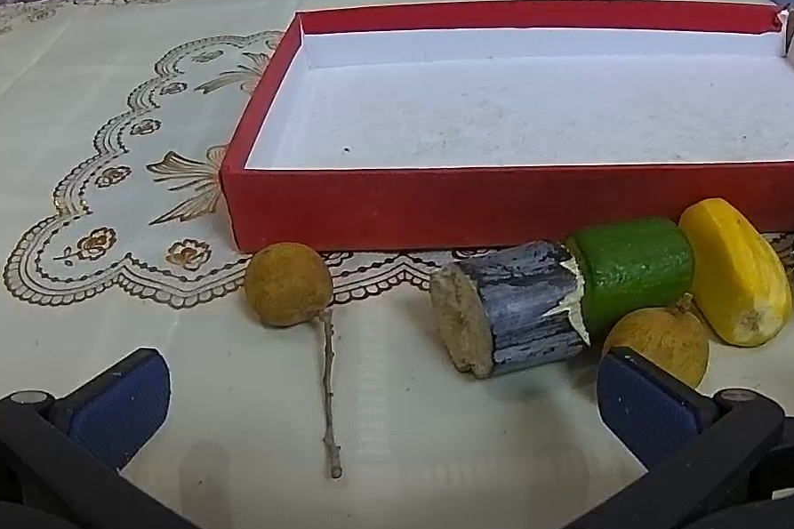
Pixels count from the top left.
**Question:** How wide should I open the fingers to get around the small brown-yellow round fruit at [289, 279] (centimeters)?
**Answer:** 2.7 centimeters.

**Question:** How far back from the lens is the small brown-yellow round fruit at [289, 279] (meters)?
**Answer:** 0.199 meters.

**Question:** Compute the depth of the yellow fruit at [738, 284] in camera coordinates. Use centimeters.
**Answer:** 18.0 centimeters.

